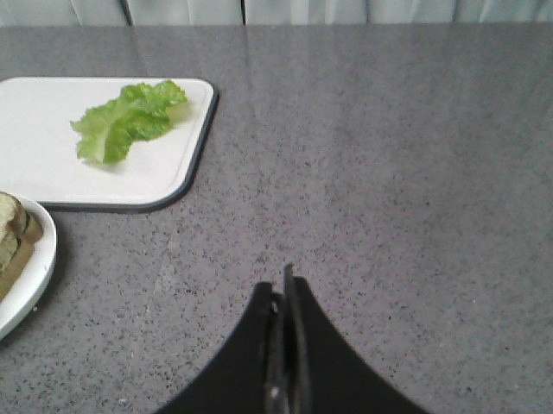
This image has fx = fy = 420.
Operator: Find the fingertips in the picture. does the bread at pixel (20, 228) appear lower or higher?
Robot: higher
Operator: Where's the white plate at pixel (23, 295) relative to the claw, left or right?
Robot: left
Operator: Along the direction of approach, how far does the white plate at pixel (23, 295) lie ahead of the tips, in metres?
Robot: 0.191 m
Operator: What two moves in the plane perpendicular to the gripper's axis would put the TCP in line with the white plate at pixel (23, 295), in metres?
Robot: left: 0.202 m and down: 0.121 m
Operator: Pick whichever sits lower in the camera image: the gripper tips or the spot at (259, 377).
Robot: the spot at (259, 377)
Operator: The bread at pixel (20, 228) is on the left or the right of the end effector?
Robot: left
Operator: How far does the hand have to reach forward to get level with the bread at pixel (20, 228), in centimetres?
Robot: 22.9 cm
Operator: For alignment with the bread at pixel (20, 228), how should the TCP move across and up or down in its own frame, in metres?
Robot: left: 0.217 m and down: 0.081 m
